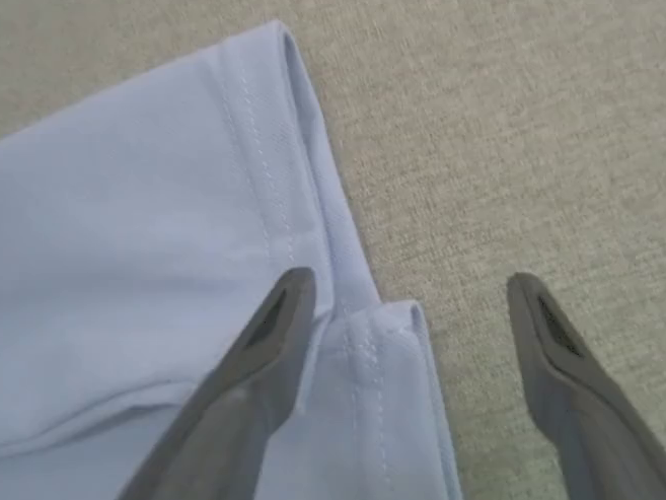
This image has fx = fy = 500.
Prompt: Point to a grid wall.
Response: I can't tell, because I don't see any grid wall.

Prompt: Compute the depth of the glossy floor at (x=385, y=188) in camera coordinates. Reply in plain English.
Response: I don't see a glossy floor.

Prompt: Estimate how far the point at (x=473, y=480) lies from the hem at (x=312, y=157) in the physical scene. Reply in plain English.
Response: Between the hem at (x=312, y=157) and the point at (x=473, y=480), the distance is 91 millimetres.

